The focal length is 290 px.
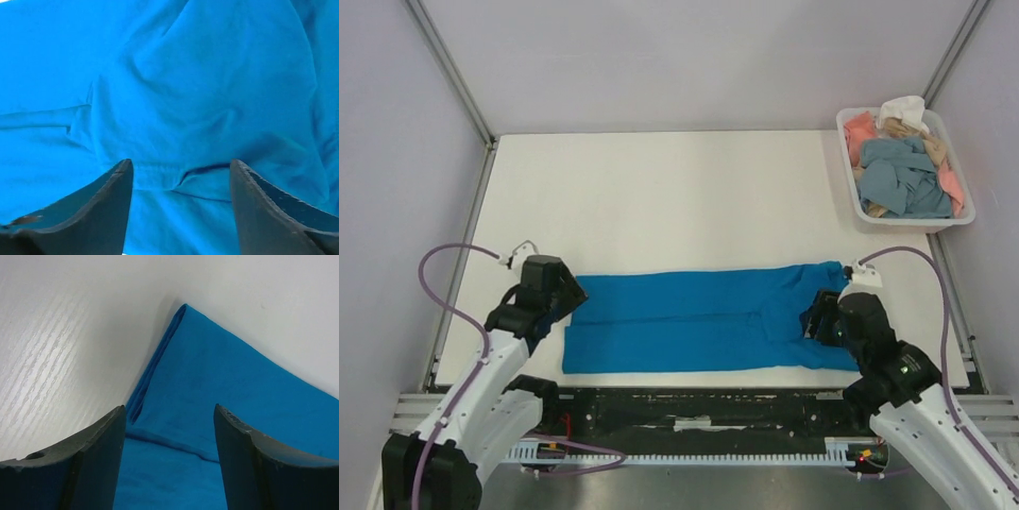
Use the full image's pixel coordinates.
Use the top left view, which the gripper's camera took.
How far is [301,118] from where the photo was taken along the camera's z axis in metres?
0.20

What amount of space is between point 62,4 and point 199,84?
0.14 meters

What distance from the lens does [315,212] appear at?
0.257 feet

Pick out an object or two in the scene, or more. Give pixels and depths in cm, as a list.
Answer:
- shirt (169, 71): 22.3 cm

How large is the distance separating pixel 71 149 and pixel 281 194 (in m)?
0.20

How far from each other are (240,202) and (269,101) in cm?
10.5

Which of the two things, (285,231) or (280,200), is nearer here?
(285,231)

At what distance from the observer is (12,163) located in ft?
0.91

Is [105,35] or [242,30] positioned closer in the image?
[242,30]

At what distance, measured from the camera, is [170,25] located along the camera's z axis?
0.736ft

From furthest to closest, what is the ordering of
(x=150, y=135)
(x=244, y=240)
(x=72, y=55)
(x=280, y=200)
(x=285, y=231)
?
(x=72, y=55) > (x=150, y=135) > (x=244, y=240) > (x=280, y=200) > (x=285, y=231)

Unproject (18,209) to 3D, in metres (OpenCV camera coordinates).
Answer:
(-0.141, 0.077, 0.275)

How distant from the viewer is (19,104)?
273 millimetres

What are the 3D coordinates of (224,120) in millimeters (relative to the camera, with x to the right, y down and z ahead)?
(41, -5, 214)

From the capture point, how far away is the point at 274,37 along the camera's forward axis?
198mm

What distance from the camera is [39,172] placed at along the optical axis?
0.876ft

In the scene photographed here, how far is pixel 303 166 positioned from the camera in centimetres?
19.4

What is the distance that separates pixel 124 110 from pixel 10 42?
135mm
